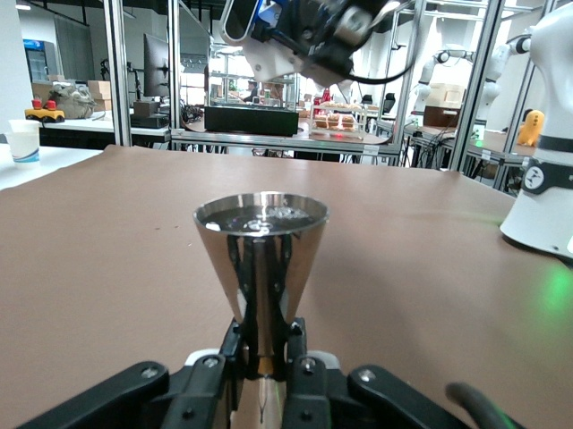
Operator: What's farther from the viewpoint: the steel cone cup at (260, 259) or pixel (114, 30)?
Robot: Pixel (114, 30), I'd say.
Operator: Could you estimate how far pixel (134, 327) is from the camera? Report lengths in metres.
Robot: Close to 0.331 metres.
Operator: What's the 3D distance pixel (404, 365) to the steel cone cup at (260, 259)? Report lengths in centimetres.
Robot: Straight line: 26.3 centimetres.
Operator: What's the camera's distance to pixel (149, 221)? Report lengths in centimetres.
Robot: Pixel (149, 221) sits about 58.4 centimetres away.
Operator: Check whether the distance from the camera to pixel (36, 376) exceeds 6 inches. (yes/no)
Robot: yes
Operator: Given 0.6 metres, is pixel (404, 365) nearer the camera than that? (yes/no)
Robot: yes
